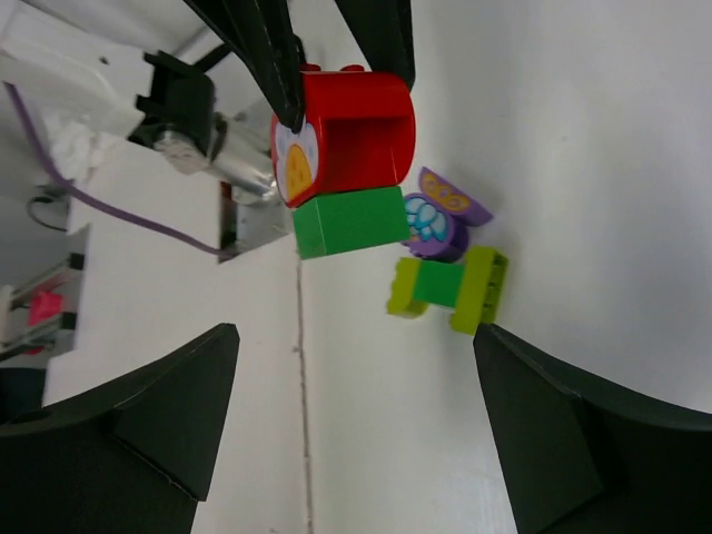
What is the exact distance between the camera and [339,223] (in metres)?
0.140

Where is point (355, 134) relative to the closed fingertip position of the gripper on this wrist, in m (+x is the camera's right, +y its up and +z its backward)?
(0.000, 0.065, 0.012)

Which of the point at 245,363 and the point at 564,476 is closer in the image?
the point at 564,476

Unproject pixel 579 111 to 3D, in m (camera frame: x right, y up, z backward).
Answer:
(0.161, 0.120, -0.325)

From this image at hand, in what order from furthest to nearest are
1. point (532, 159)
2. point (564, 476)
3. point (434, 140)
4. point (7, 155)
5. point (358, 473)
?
1. point (7, 155)
2. point (434, 140)
3. point (358, 473)
4. point (532, 159)
5. point (564, 476)

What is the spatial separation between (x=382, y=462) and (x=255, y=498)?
5.99 inches

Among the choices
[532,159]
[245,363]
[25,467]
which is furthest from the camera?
[245,363]

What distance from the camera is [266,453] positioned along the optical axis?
427 millimetres

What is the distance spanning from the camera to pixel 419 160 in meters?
0.401

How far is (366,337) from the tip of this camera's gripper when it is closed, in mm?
247

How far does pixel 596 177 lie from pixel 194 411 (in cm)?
30.4

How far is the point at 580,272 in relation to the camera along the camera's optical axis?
0.300m

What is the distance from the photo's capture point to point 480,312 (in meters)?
0.305

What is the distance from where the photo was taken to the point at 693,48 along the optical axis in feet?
0.949

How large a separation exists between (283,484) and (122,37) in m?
0.736

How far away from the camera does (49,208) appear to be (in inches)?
46.22

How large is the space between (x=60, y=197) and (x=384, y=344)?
116.7 cm

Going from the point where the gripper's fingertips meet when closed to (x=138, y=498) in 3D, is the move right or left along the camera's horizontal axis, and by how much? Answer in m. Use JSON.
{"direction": "left", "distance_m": 0.040}

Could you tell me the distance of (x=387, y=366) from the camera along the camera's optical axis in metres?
0.374

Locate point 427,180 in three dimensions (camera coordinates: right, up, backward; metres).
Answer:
(0.051, 0.074, -0.353)

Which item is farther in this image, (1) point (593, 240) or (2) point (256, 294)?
(2) point (256, 294)

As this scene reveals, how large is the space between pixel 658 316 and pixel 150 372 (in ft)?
0.936

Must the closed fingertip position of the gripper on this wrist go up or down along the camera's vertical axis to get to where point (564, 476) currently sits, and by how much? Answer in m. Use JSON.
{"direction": "down", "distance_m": 0.019}

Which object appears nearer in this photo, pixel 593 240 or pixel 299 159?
pixel 299 159

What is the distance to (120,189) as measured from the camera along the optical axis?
2.498 feet

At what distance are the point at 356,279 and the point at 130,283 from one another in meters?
0.430

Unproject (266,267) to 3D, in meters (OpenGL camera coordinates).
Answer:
(-0.108, 0.005, -0.487)
